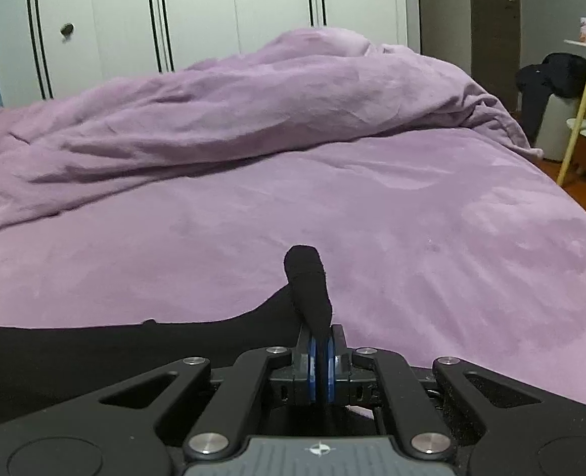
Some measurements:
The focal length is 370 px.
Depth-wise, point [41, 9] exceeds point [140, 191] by 88cm.
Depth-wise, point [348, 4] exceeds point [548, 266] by 125cm.
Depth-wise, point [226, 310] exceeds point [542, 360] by 10cm.
